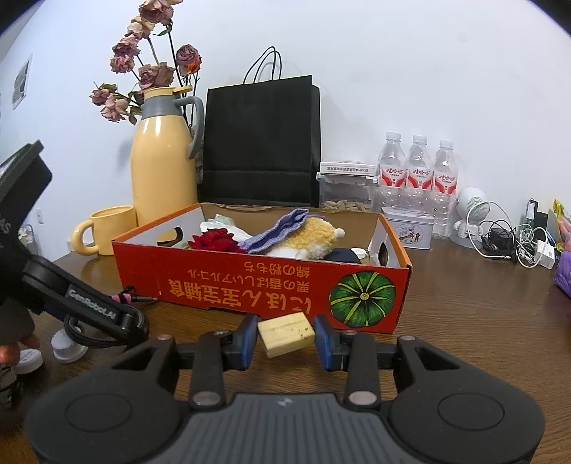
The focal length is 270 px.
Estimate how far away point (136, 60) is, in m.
0.584
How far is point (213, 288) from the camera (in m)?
0.255
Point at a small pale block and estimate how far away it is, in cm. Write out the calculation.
Pixel: (286, 334)
Edges: (281, 316), (292, 352)
Size in the image = √((292 − 281)² + (352 − 316)²) = 38 px
Real size ≈ 2.1 cm
Depth = focal length × real size ÷ size in the image = 270 × 2.1 ÷ 38 = 14.9 cm
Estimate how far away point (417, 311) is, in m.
0.269
